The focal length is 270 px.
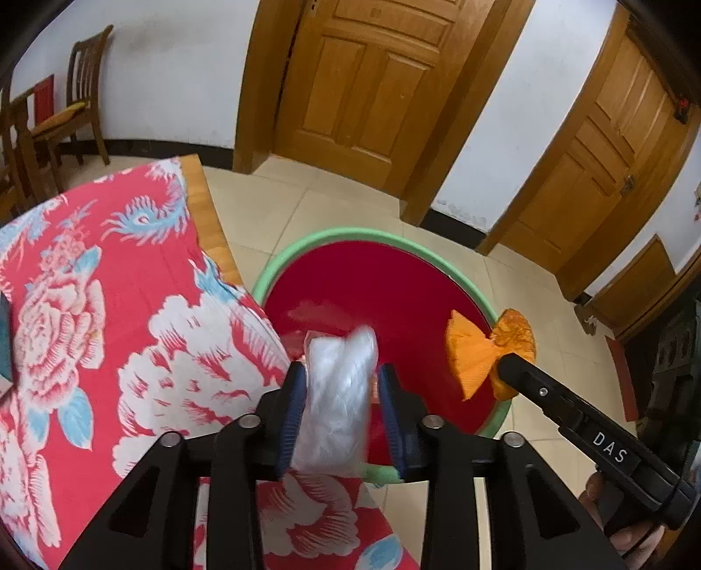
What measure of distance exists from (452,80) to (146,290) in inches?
53.74

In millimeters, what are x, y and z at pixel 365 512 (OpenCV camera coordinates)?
(11, 116, 115)

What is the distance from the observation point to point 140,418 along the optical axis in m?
0.108

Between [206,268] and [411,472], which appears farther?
[206,268]

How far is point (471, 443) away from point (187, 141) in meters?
1.574

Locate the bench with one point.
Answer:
[109, 307]

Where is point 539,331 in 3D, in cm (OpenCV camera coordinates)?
(102.2, 16.2, 114.2)

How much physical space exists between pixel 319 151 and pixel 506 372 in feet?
4.729

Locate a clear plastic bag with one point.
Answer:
(339, 394)

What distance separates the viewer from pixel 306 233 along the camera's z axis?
1.054 metres

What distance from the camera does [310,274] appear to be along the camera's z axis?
0.282m

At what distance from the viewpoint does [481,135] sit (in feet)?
2.852

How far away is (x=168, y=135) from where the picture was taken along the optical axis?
3.353ft

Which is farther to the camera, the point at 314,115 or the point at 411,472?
the point at 314,115

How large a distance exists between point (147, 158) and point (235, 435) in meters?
1.753

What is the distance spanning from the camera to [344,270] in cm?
30.9

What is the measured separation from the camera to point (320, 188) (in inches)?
49.72

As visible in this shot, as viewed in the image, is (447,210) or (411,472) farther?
(447,210)

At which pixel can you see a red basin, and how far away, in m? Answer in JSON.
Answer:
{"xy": [306, 245], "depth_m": 0.253}

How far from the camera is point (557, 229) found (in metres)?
1.291
